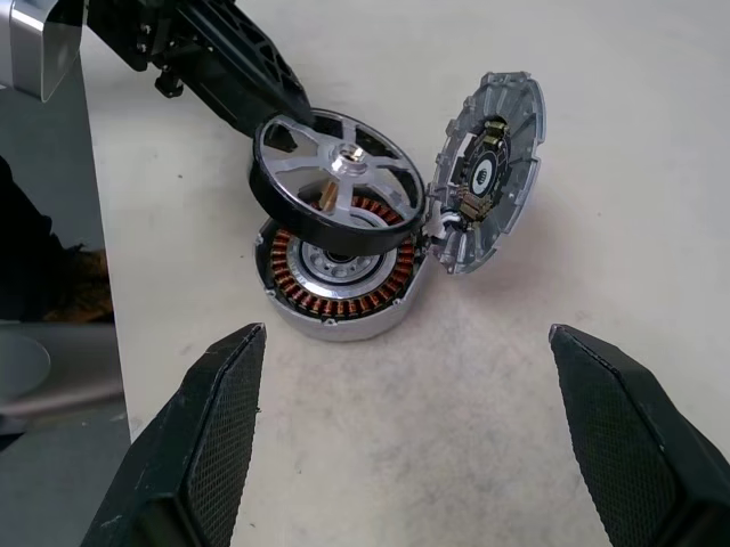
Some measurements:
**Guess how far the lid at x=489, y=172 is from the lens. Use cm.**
19.1 cm.

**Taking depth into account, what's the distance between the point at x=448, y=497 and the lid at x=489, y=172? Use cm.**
14.0 cm.

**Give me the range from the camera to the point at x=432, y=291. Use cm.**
23.8 cm.

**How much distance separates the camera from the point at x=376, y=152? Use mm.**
223 mm.

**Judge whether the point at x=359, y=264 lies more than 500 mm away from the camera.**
No.

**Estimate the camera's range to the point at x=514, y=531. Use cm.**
18.0 cm.

